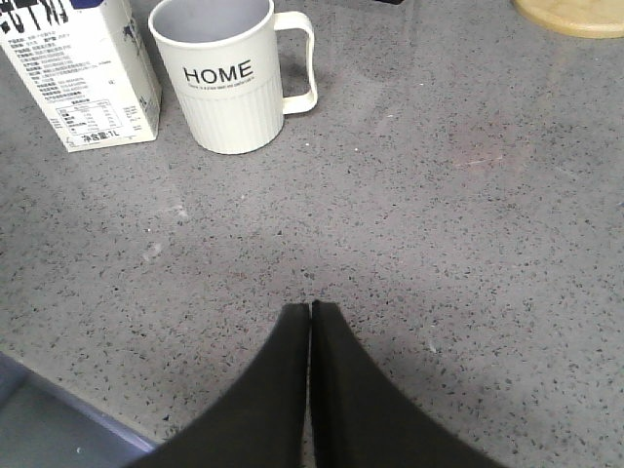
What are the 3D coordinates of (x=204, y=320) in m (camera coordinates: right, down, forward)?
(-0.063, 0.058, 0.287)

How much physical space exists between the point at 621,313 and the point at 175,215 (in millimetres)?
283

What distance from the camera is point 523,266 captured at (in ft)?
0.967

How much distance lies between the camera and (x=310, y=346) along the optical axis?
0.314 ft

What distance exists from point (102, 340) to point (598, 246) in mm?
306

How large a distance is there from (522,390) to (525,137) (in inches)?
7.69

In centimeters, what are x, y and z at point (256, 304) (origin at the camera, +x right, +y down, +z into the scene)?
(-3.2, 5.0, 29.1)

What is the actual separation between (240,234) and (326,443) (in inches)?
10.07

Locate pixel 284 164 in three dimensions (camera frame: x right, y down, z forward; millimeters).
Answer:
(-19, -44, 363)

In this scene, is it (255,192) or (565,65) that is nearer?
(255,192)

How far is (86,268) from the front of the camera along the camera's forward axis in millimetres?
316

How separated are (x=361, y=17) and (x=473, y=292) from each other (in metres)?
0.321

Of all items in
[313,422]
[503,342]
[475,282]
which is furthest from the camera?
[475,282]

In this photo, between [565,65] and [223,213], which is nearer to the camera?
[223,213]

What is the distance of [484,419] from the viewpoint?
0.242 metres

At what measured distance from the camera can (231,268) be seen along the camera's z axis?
308 millimetres

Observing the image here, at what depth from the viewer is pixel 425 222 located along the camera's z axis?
0.320 meters

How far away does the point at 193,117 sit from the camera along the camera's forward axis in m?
0.351

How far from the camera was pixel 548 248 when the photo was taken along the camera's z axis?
30.2cm

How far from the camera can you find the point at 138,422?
254 millimetres

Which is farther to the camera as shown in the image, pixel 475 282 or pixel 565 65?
pixel 565 65

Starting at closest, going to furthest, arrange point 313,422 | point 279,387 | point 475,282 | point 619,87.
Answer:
point 279,387
point 313,422
point 475,282
point 619,87
